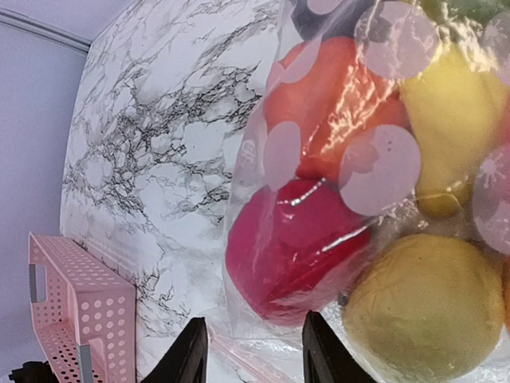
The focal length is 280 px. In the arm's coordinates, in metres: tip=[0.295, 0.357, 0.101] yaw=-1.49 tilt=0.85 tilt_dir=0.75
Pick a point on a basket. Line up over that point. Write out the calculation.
Basket: at (80, 319)
Spot straight below the gripper: (284, 312)
Gap right in the picture ≈ -0.218 m
Gap up in the picture ≈ -0.057 m
Picture right, in the arm's axes = (cos(yaw), sin(yaw)) = (cos(-1.49), sin(-1.49)) = (0.081, -0.997)
Picture up, in the arm's axes = (-sin(yaw), cos(yaw)) = (0.997, 0.081)
Move = gap right * picture right + gap up * picture up = -0.218 * (0.081, -0.997) + (-0.057) * (0.997, 0.081) = (-0.074, 0.213) m
Goal = tip + move = (0.295, 0.357) + (-0.074, 0.213) = (0.221, 0.570) m
Distance to move = sqrt((-0.074)^2 + 0.213^2) = 0.225 m
Lined up to begin with (within 0.02 m)? 0.225 >= 0.02, so no
